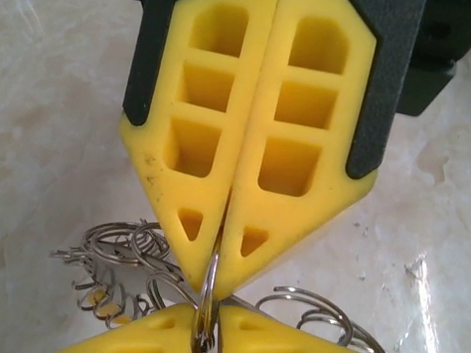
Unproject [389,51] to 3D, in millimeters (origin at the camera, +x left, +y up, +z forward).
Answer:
(-29, 24, 76)

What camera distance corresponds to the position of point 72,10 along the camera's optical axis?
1.657ft

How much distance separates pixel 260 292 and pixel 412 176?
0.18m

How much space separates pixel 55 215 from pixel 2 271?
2.50 inches

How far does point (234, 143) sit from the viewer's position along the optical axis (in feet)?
0.26

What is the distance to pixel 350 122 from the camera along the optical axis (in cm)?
7.7

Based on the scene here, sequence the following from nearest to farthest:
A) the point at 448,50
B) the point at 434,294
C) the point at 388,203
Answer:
the point at 448,50, the point at 434,294, the point at 388,203

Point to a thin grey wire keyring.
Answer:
(207,289)

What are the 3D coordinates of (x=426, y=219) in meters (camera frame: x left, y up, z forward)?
(-0.162, -0.036, 0.344)

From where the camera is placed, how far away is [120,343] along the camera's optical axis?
7.0 centimetres

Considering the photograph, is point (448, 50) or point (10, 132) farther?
point (10, 132)

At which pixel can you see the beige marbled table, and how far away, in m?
[4, 138], 0.390 m

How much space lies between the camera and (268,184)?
0.299 feet

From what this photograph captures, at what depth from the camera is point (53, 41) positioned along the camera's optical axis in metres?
0.47

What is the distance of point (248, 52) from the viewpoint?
79 mm

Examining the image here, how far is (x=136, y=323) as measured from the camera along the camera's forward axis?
0.08 meters

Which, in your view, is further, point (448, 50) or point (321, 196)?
point (448, 50)

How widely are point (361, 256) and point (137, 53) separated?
0.29 metres

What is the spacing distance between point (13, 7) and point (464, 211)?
0.59 metres
